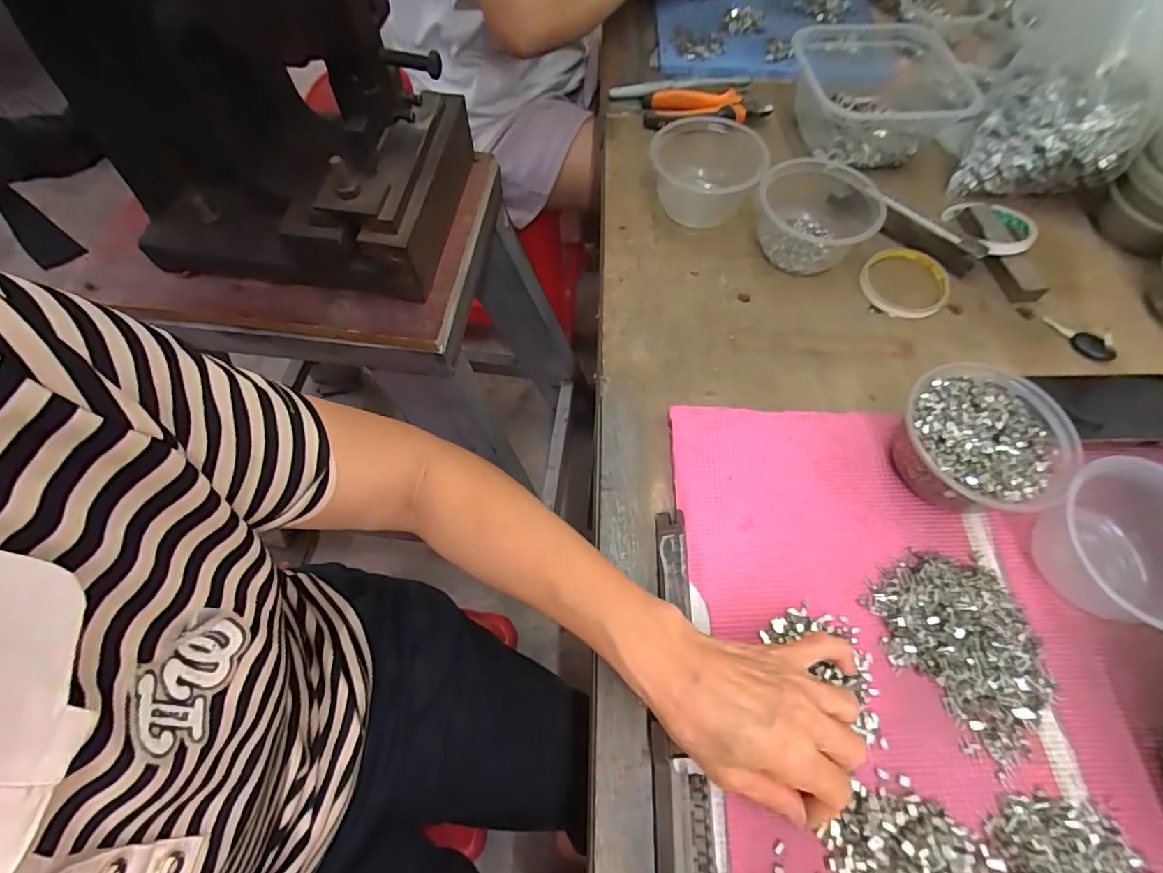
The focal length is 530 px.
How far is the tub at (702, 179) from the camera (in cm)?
55.2
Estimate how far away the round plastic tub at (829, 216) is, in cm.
52.8
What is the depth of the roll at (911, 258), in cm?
52.6
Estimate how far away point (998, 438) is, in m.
0.37
